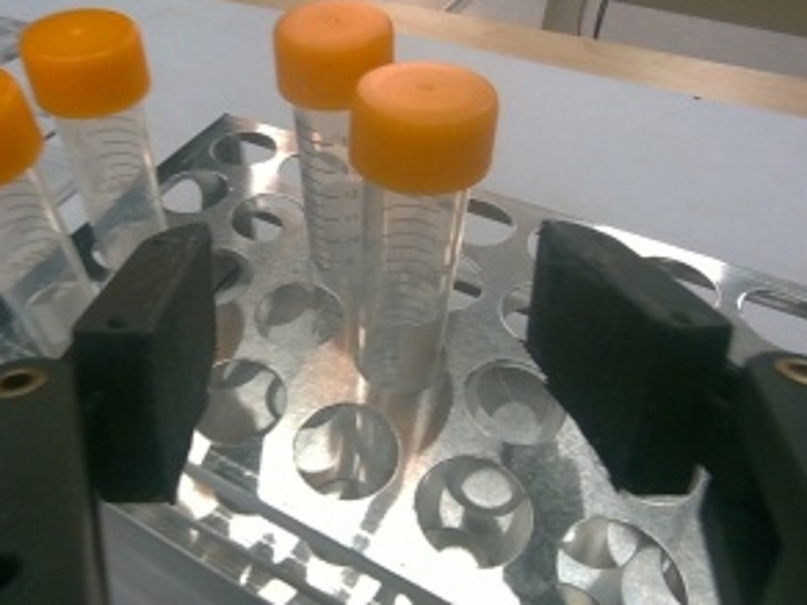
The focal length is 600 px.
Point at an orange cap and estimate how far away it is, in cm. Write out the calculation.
Location: (333, 34)
Edge pixels: (277, 55), (391, 55)
Span in the image = 391 − 277 = 114 px
Physical span ≈ 1.9 cm
Depth = focal length × physical span ÷ span in the image = 600 × 1.9 ÷ 114 = 10.0 cm
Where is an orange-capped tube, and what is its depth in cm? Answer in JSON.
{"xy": [426, 103], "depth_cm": 8.2}
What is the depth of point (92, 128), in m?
0.11
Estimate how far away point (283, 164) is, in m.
0.17
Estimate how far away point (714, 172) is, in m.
0.29
